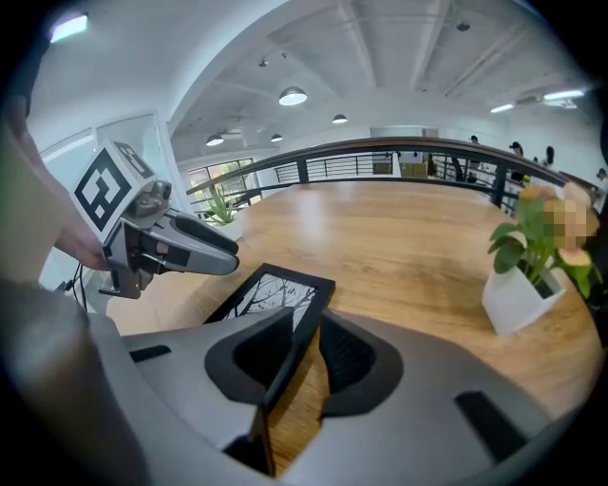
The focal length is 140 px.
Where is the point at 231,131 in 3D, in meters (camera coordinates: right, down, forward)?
(-2.416, -3.501, 3.688)

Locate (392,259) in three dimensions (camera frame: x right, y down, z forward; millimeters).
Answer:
(128, 30, 191)

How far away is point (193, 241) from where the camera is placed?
123 millimetres

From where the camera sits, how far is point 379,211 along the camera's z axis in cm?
34.1

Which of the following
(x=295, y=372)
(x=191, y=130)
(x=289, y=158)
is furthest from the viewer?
(x=191, y=130)

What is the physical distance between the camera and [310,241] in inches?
10.67

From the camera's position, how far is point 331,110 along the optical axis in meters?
3.902

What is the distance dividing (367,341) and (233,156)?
5998 mm

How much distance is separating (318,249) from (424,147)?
32.05 inches

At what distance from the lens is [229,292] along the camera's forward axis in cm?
18.5

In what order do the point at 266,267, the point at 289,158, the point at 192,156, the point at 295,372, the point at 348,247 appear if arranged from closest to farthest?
the point at 295,372, the point at 266,267, the point at 348,247, the point at 289,158, the point at 192,156

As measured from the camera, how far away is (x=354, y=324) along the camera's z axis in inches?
3.08

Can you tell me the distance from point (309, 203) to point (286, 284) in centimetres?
35.7

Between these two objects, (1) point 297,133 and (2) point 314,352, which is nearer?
(2) point 314,352

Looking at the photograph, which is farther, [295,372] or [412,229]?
[412,229]

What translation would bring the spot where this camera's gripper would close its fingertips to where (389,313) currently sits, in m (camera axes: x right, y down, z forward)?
(0.092, 0.024, 0.019)

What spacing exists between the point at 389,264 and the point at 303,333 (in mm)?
147

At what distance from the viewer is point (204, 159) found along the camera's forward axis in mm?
3736

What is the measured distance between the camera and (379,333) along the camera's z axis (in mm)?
65

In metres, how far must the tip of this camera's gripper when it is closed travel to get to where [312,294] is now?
0.051

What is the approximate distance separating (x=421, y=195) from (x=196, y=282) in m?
0.677

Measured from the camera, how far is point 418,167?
4094 millimetres

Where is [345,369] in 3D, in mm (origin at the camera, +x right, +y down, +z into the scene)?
(25, 81, 69)

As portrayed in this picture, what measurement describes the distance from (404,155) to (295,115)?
4.330 meters

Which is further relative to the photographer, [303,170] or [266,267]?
[303,170]

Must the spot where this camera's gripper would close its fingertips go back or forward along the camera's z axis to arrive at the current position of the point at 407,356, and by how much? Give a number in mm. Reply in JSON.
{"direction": "back", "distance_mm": 63}

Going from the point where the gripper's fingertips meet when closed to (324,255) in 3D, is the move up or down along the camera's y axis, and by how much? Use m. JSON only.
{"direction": "up", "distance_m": 0.026}
